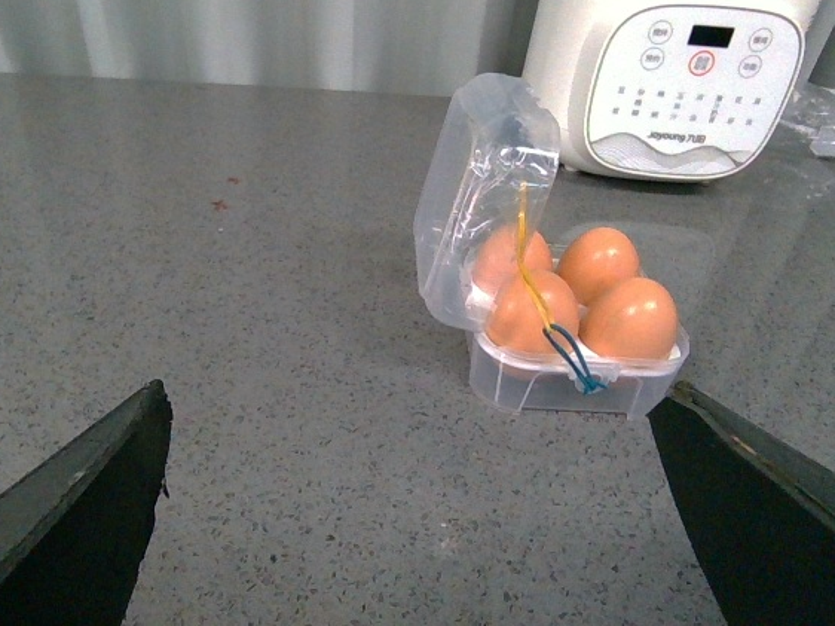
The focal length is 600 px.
The lateral shift required before the jaws line up with the egg @ (632,321) is 11.0 cm right.
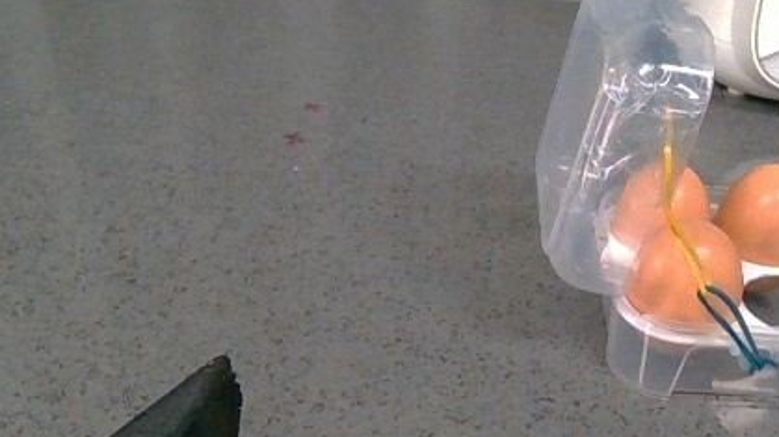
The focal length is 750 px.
The lateral shift required before the jaws line up with the egg @ (766,212) is 10.8 cm right.
